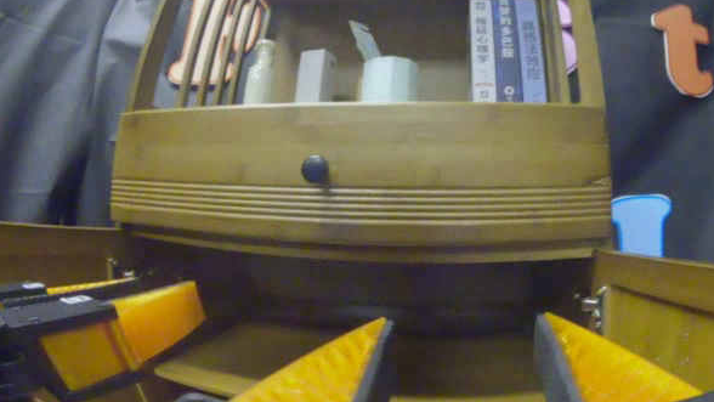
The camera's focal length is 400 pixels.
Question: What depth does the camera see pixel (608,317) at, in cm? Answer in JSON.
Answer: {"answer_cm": 22.9}

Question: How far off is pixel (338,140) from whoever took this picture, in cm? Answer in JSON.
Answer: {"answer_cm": 29.4}

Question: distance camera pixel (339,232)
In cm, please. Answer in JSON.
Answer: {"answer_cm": 28.7}

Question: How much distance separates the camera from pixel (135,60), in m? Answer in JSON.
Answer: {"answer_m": 0.678}

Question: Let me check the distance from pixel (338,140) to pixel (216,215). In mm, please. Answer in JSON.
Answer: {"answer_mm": 124}

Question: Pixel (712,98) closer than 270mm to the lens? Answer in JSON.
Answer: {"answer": false}

